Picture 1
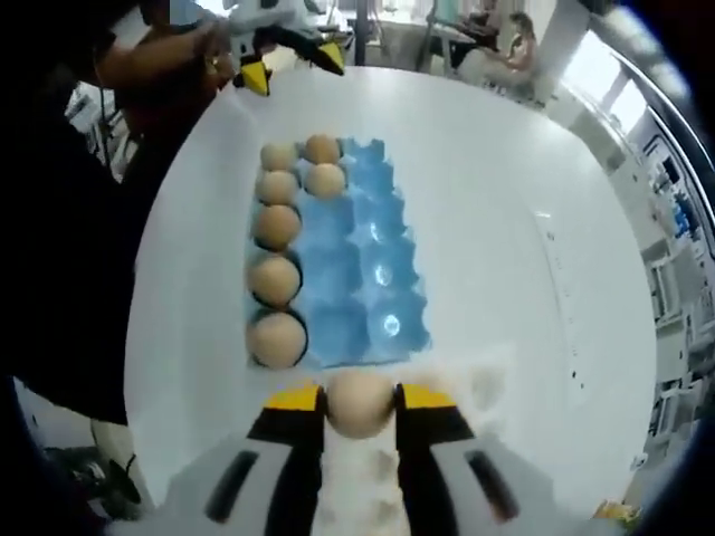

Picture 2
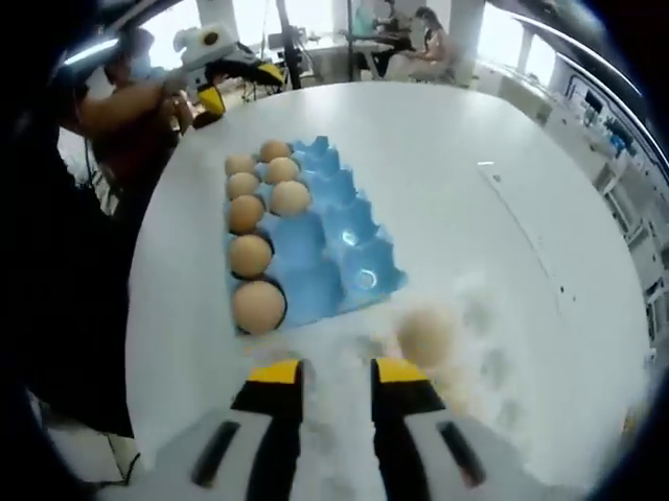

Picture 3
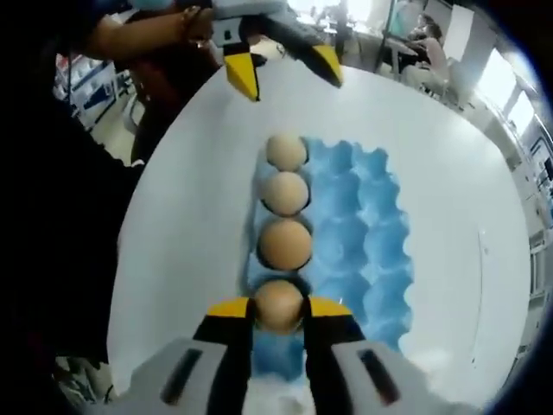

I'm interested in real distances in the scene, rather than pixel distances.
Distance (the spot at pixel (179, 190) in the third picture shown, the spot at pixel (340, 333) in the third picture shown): 0.22 m
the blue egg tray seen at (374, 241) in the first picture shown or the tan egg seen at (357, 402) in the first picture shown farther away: the blue egg tray
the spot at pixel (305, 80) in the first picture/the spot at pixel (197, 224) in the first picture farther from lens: the spot at pixel (305, 80) in the first picture
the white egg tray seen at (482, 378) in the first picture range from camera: 0.17 m
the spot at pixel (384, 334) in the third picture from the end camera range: 0.17 m
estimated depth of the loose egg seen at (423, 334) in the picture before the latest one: 0.13 m
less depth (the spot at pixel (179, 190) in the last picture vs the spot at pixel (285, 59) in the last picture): the spot at pixel (179, 190) in the last picture
